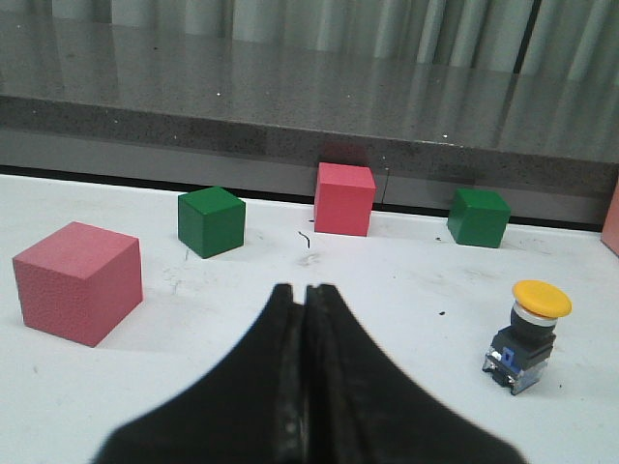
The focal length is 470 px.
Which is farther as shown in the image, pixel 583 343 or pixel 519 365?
pixel 583 343

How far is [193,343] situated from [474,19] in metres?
1.033

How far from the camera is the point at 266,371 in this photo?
0.077 metres

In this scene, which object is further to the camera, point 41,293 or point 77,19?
point 77,19

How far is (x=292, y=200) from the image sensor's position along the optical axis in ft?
1.958

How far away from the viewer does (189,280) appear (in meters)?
0.423

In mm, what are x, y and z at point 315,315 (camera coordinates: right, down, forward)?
(1, 24, 107)

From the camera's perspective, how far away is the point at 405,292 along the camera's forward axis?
1.457 feet

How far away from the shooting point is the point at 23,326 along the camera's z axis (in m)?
0.351

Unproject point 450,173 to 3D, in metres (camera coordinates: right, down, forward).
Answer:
(0.168, -0.044, 0.570)

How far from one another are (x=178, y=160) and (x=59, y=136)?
0.450ft

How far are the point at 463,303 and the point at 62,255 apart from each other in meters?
0.337

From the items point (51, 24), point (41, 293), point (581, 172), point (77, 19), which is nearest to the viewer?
point (41, 293)

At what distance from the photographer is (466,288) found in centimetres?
46.3

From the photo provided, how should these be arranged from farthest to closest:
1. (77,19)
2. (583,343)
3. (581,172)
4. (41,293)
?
(77,19) → (581,172) → (583,343) → (41,293)

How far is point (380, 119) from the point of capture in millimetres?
623

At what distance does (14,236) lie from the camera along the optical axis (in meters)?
0.456

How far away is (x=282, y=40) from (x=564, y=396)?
0.988 metres

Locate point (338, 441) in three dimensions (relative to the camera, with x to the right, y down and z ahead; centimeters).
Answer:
(0.4, 3.2, 6.7)

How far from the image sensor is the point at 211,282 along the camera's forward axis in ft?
1.391

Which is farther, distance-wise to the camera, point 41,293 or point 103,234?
point 103,234

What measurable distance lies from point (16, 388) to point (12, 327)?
63mm

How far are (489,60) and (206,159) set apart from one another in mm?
857
